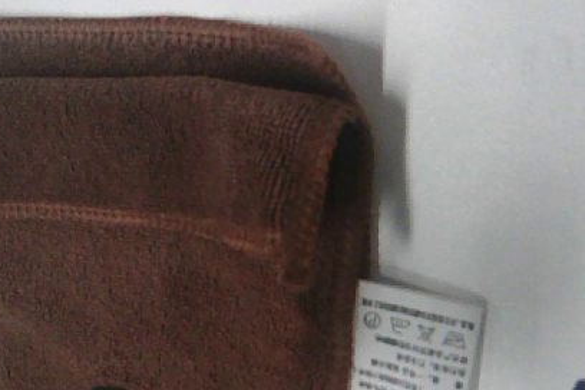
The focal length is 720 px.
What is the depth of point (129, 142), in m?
0.15
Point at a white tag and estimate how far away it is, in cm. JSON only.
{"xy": [416, 347], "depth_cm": 13.7}
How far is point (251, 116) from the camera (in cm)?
13.0
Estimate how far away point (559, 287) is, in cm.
12.4
